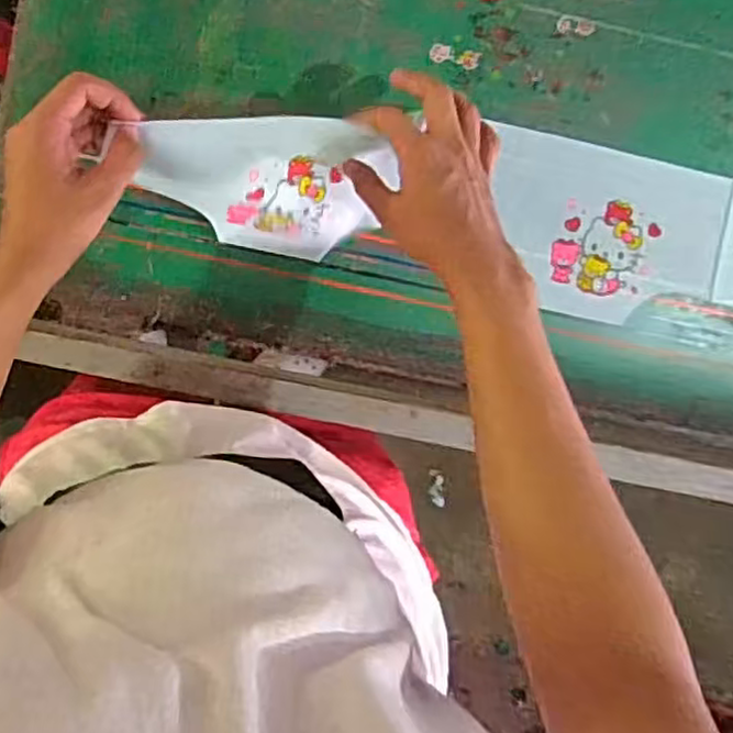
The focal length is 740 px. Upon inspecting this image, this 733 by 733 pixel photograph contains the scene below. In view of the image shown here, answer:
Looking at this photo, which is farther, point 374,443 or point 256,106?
point 374,443

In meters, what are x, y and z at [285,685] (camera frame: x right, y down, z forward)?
(-0.040, 0.129, 0.343)

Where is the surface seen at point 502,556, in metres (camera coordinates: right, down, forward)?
(0.075, 0.108, 0.515)

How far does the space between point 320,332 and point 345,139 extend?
0.607ft

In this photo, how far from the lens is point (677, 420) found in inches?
36.17

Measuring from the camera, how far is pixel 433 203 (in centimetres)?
53.9

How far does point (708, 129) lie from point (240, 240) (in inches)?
18.00

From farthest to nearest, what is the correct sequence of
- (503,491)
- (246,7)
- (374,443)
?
(374,443) → (246,7) → (503,491)

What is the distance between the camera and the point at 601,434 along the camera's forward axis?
3.164ft

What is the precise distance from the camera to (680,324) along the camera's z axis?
0.761 meters

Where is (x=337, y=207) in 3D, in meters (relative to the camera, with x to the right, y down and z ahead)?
(-0.027, -0.137, 0.609)

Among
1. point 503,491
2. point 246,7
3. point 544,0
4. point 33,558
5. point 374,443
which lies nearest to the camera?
point 33,558

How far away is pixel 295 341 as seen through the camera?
26.52 inches

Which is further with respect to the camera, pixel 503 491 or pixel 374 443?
pixel 374 443

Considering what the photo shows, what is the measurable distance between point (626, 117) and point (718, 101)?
3.62 inches

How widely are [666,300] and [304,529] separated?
45.5 cm

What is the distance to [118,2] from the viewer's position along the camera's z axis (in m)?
0.560

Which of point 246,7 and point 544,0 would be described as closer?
point 246,7

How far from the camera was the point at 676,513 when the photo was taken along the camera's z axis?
1.936 meters

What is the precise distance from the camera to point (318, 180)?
1.911 feet

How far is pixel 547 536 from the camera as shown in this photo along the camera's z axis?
0.505 metres

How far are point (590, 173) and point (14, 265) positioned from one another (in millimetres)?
507

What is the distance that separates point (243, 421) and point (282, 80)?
0.290 metres
